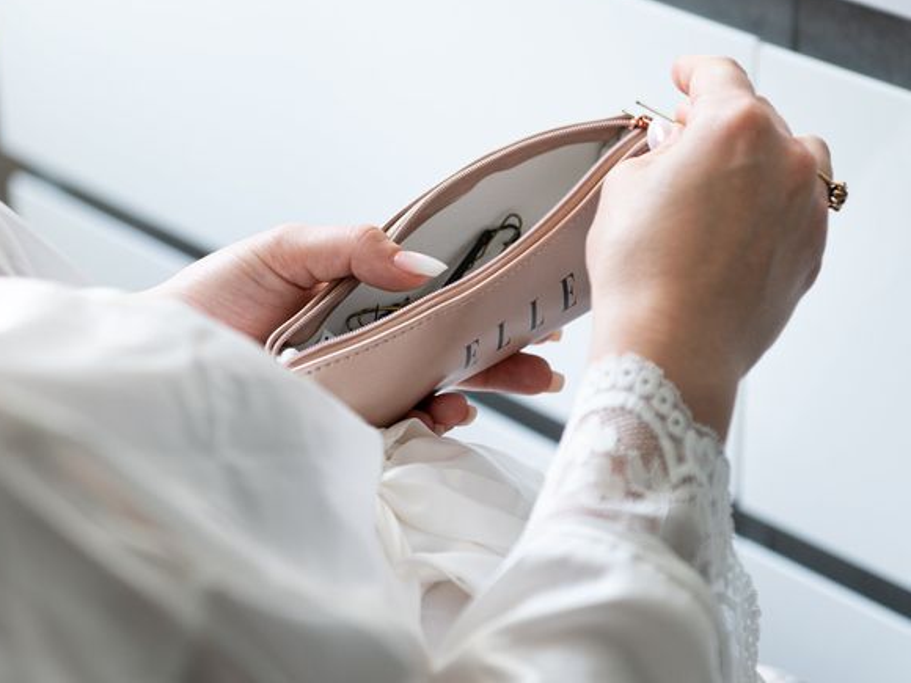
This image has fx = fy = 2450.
(1) What's the depth to the pink clutch purse? In mm, please.
Solution: 885
(2) What's the depth to point [569, 2]? In mm, please.
Solution: 1156
(3) What's the depth to point [841, 248]? In mm, please.
Solution: 1109
(4) What's the depth to point [621, 534]? In mm, please.
Solution: 707
(5) What's the depth to point [880, 372]? In mm, please.
Solution: 1129
(6) How far do you reckon point [880, 372] is from the pink clutch purse at [481, 281]? In mm, please.
Solution: 310
(7) What distance separates point [569, 2] from point [841, 248]? In mm, please.
Solution: 175
